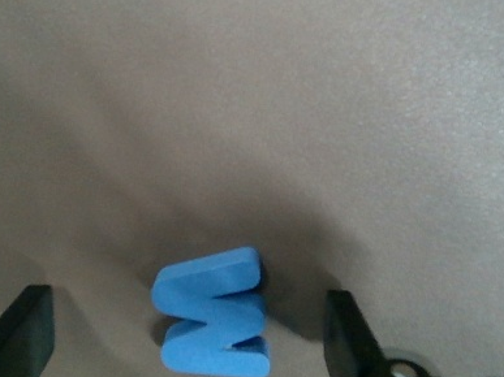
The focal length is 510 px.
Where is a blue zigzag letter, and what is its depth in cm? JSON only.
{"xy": [215, 342], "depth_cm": 14.3}
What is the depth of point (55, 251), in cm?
14.8
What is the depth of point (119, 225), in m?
0.145
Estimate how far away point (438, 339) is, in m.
0.148
